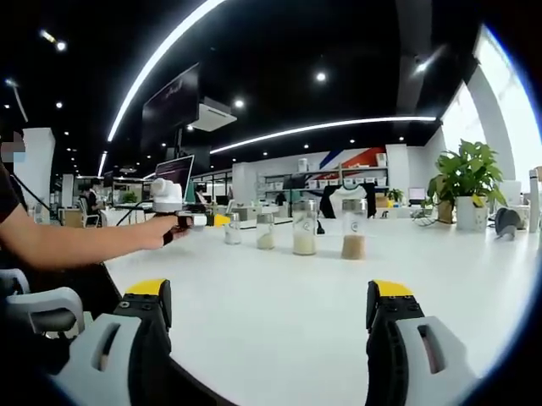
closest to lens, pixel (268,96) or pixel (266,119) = pixel (268,96)
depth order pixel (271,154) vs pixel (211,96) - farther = pixel (271,154)
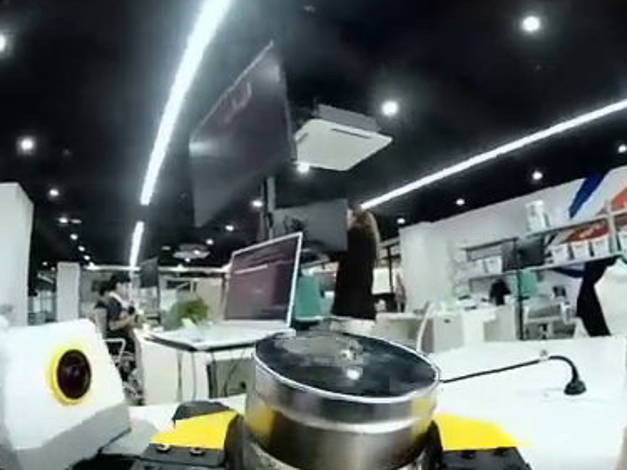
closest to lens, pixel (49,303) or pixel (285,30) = pixel (285,30)
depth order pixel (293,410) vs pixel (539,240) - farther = pixel (539,240)
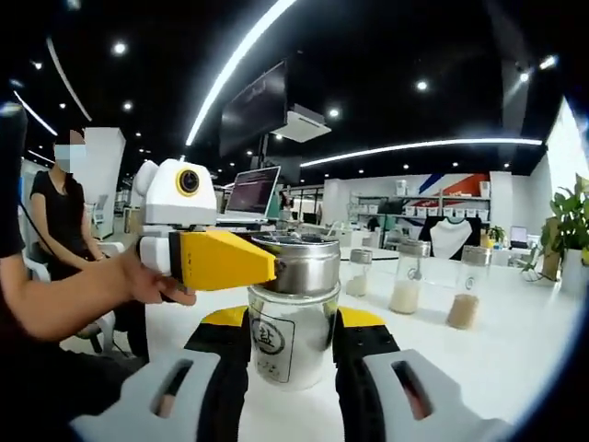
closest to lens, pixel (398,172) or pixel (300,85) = pixel (300,85)
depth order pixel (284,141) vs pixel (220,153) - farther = pixel (284,141)
